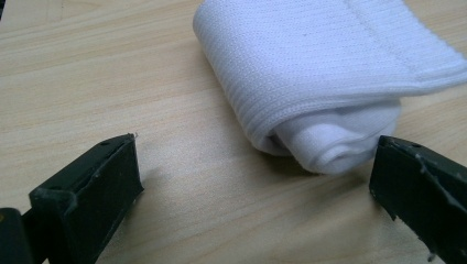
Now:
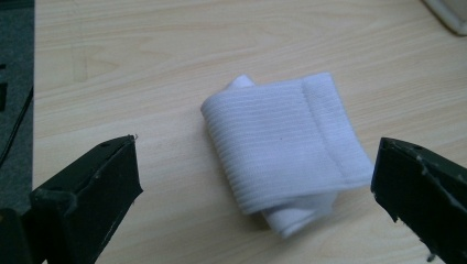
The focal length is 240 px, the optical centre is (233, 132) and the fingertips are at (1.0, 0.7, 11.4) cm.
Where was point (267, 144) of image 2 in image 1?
[285, 40]
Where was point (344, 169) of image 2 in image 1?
[411, 62]
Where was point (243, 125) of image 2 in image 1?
[249, 23]
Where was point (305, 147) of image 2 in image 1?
[343, 41]
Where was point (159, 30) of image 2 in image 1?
out of view
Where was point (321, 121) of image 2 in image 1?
[363, 11]
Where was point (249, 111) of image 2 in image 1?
[256, 9]
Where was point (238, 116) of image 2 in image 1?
[240, 14]
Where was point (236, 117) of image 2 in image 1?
[237, 15]
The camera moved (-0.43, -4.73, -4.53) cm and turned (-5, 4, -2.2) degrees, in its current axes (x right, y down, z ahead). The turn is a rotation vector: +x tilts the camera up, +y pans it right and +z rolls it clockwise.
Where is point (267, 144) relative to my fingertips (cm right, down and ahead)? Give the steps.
In image 1: (285, 40)
Lens distortion: small
Without the rotation = (285, 40) rotated by (5, -4, 2.2) degrees = (273, 18)
Shift in y = 18 − 144 = -126 px
Pixels from centre = 18 − 132 = -114 px
Depth = (focal length × move down − pixels from centre × move ahead) / shift = (240 × (-4.73) − (-114) × (-4.53)) / (-126) = (-1135.2 − 516.42) / (-126) = -1651.62 / (-126) = 13.1 cm
Right of the camera = (x − centre x) × depth / focal length = (267 − 233) × 13.1 / 240 = 1.9 cm
Down from the camera = (y − centre y) × depth / focal length = (144 − 132) × 13.1 / 240 = 0.7 cm
From the fingertips = (right, down, depth) − fingertips = (1.9, 0.7, 13.1) − (1.0, 0.7, 11.4) = (0.9, 0.0, 1.7) cm
Between the fingers? no
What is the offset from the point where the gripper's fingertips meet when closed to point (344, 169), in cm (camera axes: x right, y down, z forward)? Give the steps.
In image 1: (411, 62)
Lens distortion: small
Without the rotation = (411, 62) rotated by (5, -4, 2.2) degrees = (394, 49)
Shift in y = 49 − 169 = -120 px
Pixels from centre = 49 − 132 = -83 px
Depth = (focal length × move down − pixels from centre × move ahead) / shift = (240 × (-4.73) − (-83) × (-4.53)) / (-120) = (-1135.2 − 375.99) / (-120) = -1511.19 / (-120) = 12.6 cm
Right of the camera = (x − centre x) × depth / focal length = (344 − 233) × 12.6 / 240 = 5.8 cm
Down from the camera = (y − centre y) × depth / focal length = (169 − 132) × 12.6 / 240 = 1.9 cm
From the fingertips = (right, down, depth) − fingertips = (5.8, 1.9, 12.6) − (1.0, 0.7, 11.4) = (4.8, 1.2, 1.2) cm
Between the fingers? maybe
